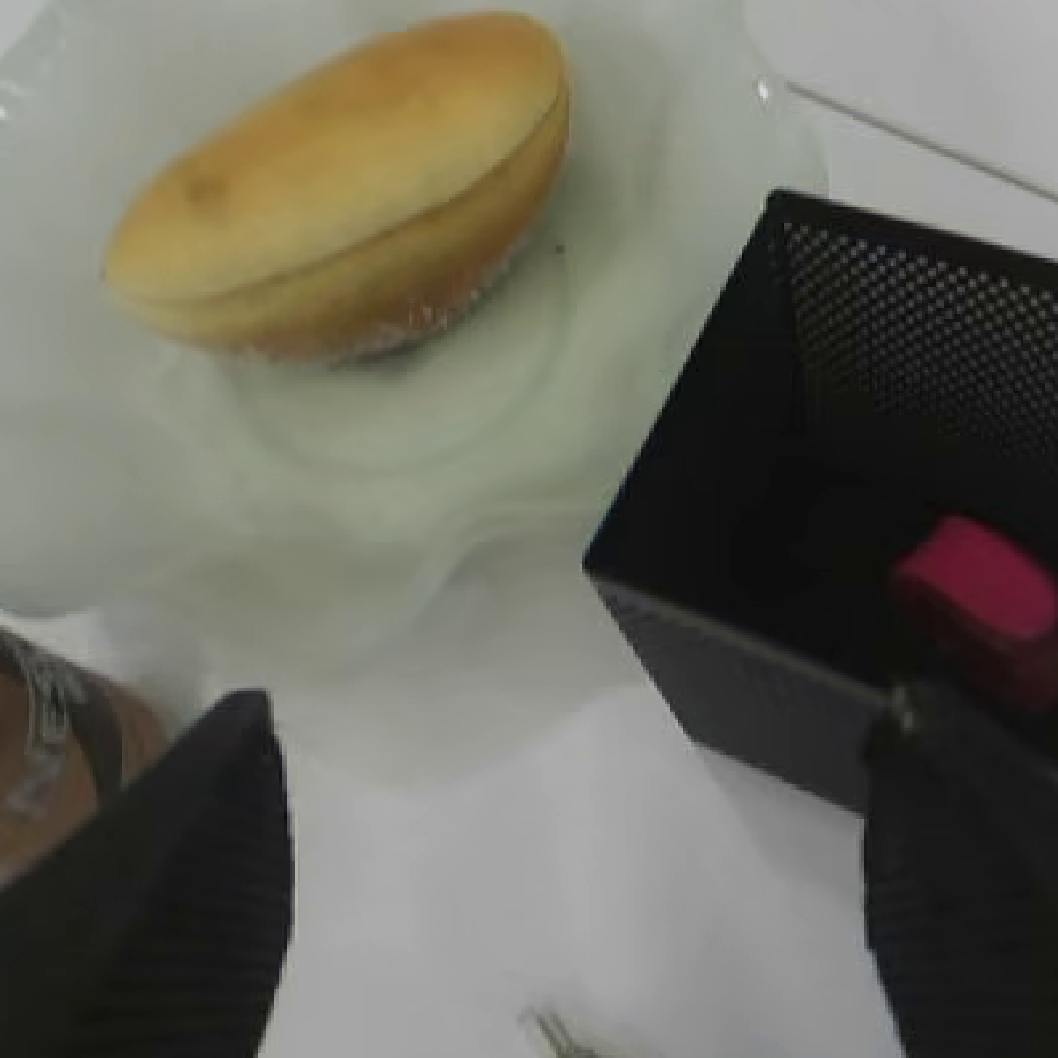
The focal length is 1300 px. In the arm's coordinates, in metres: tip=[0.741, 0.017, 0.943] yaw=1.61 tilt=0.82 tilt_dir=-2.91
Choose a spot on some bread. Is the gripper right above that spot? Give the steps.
Bread: at (354, 208)
Spot straight below the gripper: (721, 855)
Error right in the picture: about -0.070 m
Error up in the picture: about 0.137 m
Picture right, in the arm's axes = (cos(yaw), sin(yaw)) = (cos(1.61), sin(1.61)) = (-0.039, 0.999)
Picture up, in the arm's axes = (-sin(yaw), cos(yaw)) = (-0.999, -0.039)
Move = error right * picture right + error up * picture up = -0.070 * (-0.039, 0.999) + 0.137 * (-0.999, -0.039) = (-0.134, -0.075) m
New position = tip + move = (0.741, 0.017) + (-0.134, -0.075) = (0.607, -0.058) m
Distance to move = sqrt((-0.134)^2 + (-0.075)^2) = 0.154 m
Lined up (within 0.02 m)? 0.154 >= 0.02, so no
